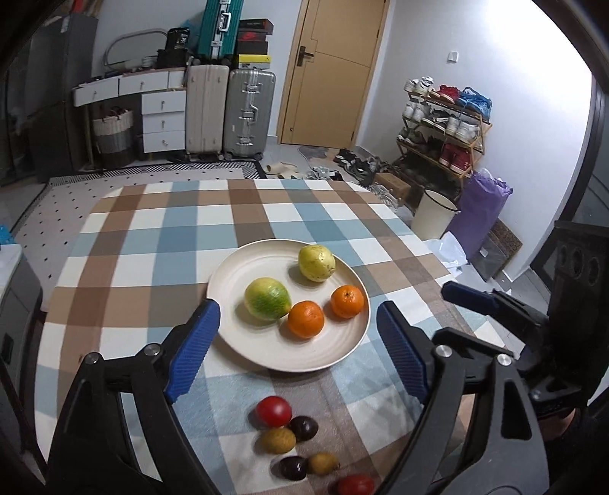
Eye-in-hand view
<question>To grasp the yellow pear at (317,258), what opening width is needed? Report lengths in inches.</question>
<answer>2.0 inches</answer>
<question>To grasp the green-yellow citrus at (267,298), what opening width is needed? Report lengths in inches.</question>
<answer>1.9 inches</answer>
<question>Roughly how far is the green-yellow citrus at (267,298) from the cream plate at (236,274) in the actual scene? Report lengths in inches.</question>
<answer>3.3 inches</answer>
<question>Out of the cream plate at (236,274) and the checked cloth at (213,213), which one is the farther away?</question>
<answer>the checked cloth</answer>
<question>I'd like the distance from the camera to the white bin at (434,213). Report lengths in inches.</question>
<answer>46.6 inches</answer>
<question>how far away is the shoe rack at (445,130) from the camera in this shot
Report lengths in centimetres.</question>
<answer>118.5 centimetres</answer>
